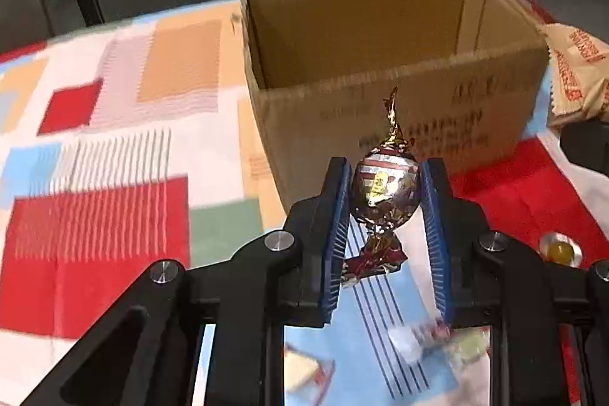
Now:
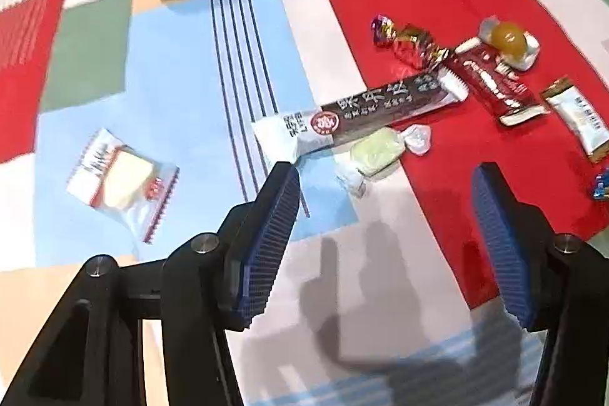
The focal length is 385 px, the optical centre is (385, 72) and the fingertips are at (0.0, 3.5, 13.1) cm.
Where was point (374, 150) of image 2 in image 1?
[471, 345]
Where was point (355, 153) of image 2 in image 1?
[459, 348]
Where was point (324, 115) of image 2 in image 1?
[440, 328]
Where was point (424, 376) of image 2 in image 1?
out of view
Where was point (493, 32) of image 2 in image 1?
[549, 246]
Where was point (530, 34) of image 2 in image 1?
[576, 244]
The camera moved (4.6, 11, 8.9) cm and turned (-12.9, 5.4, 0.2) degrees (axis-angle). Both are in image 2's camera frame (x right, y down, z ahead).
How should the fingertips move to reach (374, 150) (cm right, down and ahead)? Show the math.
Same point in image 1: (471, 345)
Lens distortion: too large to triangulate
Estimated depth ~ 18.4 cm
Right of the camera = (x - centre x) * depth / focal length = (374 - 385) * 18.4 / 385 = -0.5 cm
Down from the camera = (y - centre y) * depth / focal length = (150 - 72) * 18.4 / 385 = 3.7 cm
Offset = (right, down, depth) - fingertips = (-0.5, 3.7, 18.4) - (0.0, 3.5, 13.1) = (-0.5, 0.2, 5.3) cm
Is that point where the fingertips would close? no
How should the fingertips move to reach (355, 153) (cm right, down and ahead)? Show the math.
Same point in image 1: (459, 348)
Lens distortion: too large to triangulate
Estimated depth ~ 18.3 cm
Right of the camera = (x - centre x) * depth / focal length = (355 - 385) * 18.3 / 385 = -1.4 cm
Down from the camera = (y - centre y) * depth / focal length = (153 - 72) * 18.3 / 385 = 3.9 cm
Offset = (right, down, depth) - fingertips = (-1.4, 3.9, 18.3) - (0.0, 3.5, 13.1) = (-1.4, 0.4, 5.2) cm
Is that point where the fingertips would close? no
